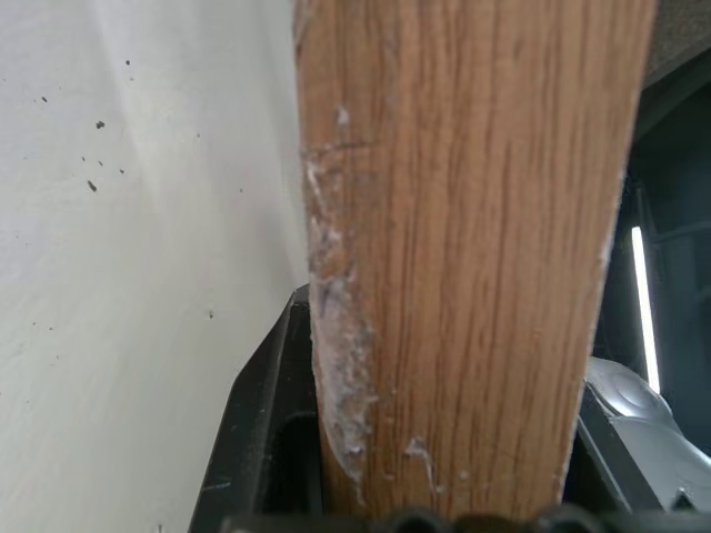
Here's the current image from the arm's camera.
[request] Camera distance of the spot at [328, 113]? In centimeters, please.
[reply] About 5.1 centimeters
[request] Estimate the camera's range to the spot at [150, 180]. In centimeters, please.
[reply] About 19.6 centimeters
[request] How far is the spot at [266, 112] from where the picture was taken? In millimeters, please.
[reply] About 326 millimeters
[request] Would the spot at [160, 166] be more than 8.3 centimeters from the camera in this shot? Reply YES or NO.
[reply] YES
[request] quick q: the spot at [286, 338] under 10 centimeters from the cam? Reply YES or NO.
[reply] YES
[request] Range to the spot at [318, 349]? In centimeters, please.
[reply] About 6.0 centimeters
